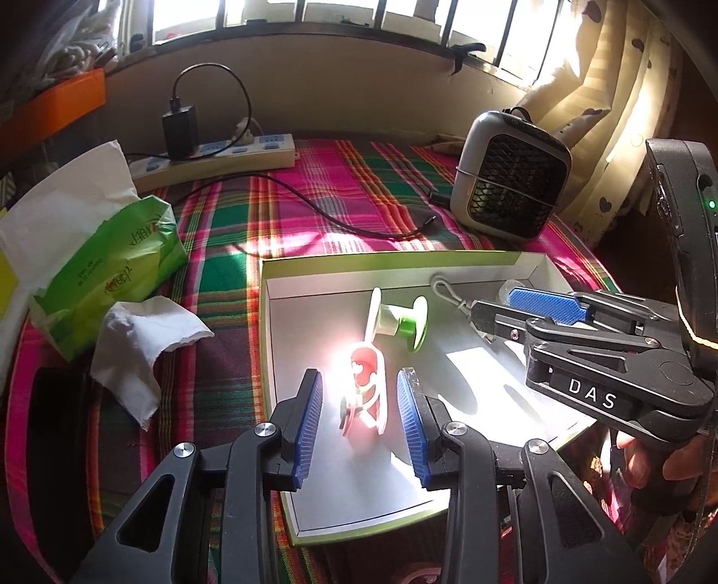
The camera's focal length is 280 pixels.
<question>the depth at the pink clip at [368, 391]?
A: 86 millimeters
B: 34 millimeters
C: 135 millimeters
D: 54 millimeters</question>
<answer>C</answer>
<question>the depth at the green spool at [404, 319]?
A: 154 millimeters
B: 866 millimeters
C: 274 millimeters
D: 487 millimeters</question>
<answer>A</answer>
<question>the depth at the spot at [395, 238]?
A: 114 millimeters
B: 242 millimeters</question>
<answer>B</answer>
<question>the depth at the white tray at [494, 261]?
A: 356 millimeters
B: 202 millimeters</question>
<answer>B</answer>
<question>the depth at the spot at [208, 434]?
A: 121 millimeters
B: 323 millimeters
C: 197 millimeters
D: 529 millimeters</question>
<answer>A</answer>
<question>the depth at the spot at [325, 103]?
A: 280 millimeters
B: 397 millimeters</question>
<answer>B</answer>
